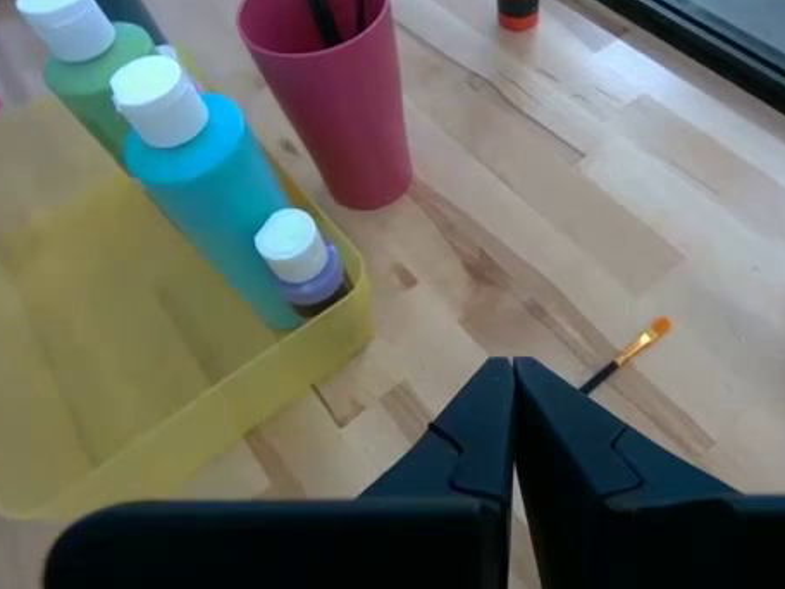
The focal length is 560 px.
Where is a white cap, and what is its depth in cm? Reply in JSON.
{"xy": [155, 97], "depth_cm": 19.4}
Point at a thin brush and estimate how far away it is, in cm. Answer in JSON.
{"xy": [661, 328], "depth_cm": 31.4}
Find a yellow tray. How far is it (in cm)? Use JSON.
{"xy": [121, 365], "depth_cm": 32.8}
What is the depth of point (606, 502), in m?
0.060
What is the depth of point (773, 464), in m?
0.276
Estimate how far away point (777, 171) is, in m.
0.362
